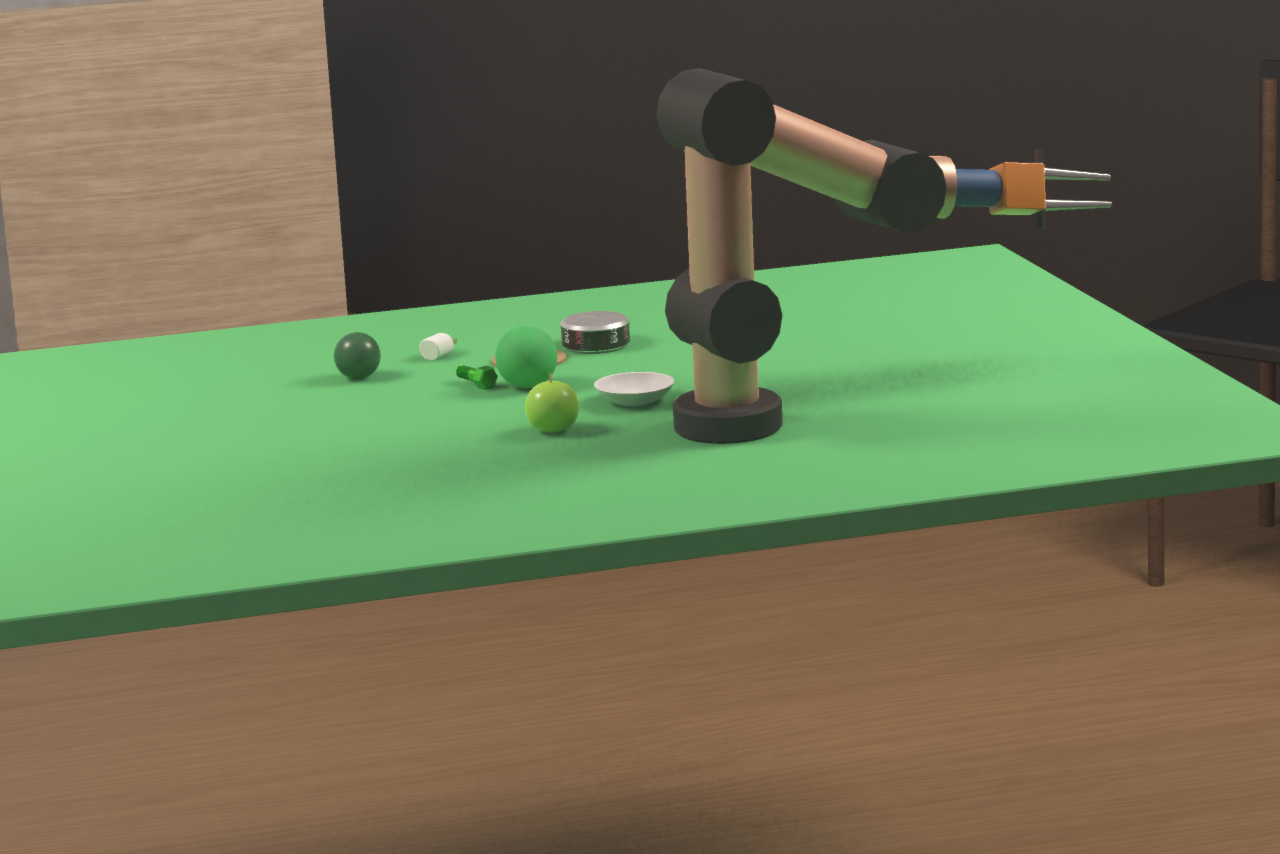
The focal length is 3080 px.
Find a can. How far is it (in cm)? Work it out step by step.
Position in the image: (595, 332)
Endpoints: (561, 332), (629, 332)
Apparent size = 629 - 561 = 68 px
Actual size ≈ 8.3 cm
Depth = focal length · actual size / apparent size = 3080 · 8.3 / 68 = 375.9 cm
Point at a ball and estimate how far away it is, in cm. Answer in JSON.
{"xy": [357, 355], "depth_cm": 369.2}
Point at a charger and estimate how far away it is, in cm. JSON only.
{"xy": [437, 346], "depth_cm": 378.0}
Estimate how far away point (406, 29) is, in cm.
711.3
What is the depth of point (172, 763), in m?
4.768
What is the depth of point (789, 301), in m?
3.987
